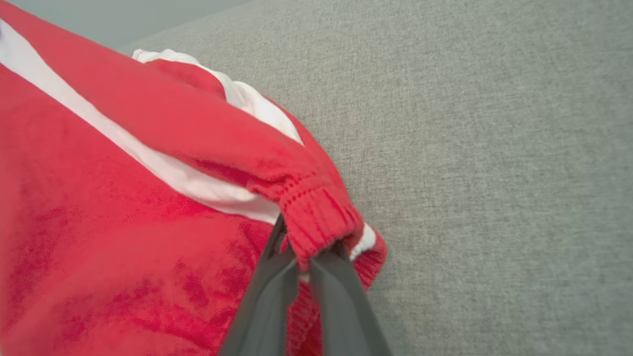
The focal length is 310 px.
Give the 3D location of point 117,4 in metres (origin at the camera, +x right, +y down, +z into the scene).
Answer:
(-0.389, -0.341, 0.570)

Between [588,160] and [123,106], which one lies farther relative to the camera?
[123,106]

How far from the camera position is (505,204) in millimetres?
116

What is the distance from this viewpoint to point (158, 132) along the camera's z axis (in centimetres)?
14.2

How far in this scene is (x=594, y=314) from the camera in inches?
3.66

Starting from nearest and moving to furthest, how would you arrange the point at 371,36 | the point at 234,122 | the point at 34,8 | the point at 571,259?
the point at 571,259, the point at 234,122, the point at 371,36, the point at 34,8

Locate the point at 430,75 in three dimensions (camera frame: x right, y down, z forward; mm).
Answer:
(57, -51, 158)

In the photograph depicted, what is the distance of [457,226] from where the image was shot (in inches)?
4.59

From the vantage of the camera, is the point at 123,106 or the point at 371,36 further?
the point at 371,36

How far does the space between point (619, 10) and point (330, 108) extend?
0.472 ft

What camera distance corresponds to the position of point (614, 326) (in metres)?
0.090

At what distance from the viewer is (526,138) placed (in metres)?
0.127

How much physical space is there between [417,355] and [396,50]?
0.490ft

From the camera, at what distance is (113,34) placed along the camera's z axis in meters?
0.624

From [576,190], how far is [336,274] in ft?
0.319

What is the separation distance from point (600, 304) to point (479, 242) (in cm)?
3.7

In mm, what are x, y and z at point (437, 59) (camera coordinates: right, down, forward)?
(62, -60, 162)

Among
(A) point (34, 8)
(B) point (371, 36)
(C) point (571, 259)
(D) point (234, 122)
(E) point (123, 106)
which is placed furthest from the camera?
(A) point (34, 8)

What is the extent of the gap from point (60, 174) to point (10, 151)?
0.138 feet

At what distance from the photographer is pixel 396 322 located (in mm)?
106

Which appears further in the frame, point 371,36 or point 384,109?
point 371,36

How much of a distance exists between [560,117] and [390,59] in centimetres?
8.4

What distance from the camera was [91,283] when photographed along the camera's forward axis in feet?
0.414
